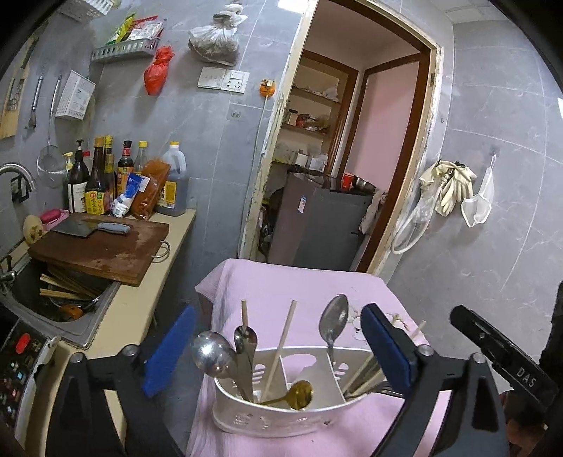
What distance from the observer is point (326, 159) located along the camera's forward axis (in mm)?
1951

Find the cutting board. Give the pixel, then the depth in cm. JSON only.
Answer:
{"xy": [102, 251], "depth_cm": 36.5}

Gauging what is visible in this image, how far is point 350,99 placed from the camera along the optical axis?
1.665 meters

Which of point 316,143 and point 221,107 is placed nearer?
point 221,107

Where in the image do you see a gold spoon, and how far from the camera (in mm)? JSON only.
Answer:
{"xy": [299, 396], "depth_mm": 150}

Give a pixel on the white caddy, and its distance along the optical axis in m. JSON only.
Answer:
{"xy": [282, 418], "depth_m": 0.153}

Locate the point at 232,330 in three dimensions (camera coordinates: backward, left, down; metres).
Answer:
(-0.351, 0.078, 0.149)

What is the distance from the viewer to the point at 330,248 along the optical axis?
4.683ft

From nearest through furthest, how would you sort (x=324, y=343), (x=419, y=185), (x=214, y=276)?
1. (x=324, y=343)
2. (x=214, y=276)
3. (x=419, y=185)

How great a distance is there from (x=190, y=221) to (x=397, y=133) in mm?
1388

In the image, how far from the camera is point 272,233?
1837mm

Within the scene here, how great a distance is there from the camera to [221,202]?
31.10 inches

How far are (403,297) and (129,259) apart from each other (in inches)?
46.93

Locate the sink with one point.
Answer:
(53, 299)

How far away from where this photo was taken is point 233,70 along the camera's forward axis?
1.814 ft

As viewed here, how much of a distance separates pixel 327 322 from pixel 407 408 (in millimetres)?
169

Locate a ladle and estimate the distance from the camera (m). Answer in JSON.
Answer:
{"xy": [211, 353], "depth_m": 0.164}

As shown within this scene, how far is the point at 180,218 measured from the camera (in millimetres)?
680

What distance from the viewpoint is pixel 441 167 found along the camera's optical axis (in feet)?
2.364

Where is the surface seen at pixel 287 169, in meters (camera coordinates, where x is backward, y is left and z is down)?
(-1.959, -0.093, -0.709)

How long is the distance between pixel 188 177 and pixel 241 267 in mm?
401

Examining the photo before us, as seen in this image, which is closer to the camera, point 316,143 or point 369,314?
point 369,314

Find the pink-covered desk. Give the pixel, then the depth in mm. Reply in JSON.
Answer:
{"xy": [282, 281], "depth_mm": 504}
